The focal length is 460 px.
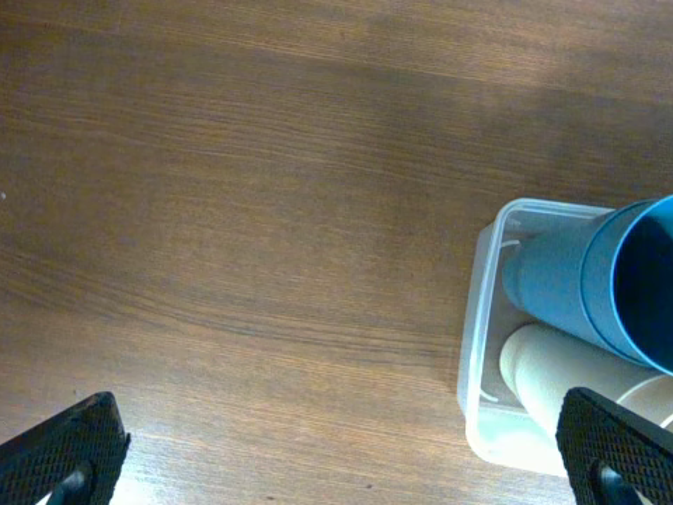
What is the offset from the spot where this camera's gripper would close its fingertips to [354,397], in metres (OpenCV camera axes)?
(0.015, 0.098, 0.317)

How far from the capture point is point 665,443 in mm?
67

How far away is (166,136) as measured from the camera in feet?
1.426

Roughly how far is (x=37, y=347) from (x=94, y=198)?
15.0 cm

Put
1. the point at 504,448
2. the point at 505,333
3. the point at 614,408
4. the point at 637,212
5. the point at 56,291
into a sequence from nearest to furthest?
the point at 614,408 < the point at 637,212 < the point at 504,448 < the point at 505,333 < the point at 56,291

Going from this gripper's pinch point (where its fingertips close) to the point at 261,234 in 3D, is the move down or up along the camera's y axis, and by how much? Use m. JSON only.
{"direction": "up", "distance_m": 0.050}

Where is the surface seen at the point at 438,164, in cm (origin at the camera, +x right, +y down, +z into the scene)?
(9.4, -8.1, 41.9)

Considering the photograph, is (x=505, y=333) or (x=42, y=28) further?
(x=42, y=28)

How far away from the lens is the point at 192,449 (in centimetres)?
41.8

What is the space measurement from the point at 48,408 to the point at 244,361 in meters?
0.191

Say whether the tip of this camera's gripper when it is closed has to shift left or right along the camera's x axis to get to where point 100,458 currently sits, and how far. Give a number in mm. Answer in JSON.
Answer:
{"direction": "left", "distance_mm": 46}

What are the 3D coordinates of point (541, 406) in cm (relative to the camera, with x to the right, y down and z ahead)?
(13.9, 10.4, 30.3)

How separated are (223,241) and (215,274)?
0.031 meters

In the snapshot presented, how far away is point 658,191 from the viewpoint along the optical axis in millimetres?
406

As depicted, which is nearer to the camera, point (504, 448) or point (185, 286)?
point (504, 448)

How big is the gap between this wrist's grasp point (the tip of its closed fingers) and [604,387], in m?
0.214

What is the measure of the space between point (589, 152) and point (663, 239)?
170mm

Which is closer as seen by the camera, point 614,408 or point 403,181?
point 614,408

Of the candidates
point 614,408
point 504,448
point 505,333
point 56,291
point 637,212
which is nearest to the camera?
point 614,408

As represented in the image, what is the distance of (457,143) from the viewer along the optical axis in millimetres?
419

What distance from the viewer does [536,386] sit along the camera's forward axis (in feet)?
1.040

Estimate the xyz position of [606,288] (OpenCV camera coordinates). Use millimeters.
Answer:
(127, 17, 211)

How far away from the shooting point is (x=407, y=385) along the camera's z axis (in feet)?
1.346

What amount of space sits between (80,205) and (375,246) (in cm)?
28.2

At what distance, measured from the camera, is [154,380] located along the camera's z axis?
423mm

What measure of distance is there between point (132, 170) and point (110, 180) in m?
0.024

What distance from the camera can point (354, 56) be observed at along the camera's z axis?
1.407 feet
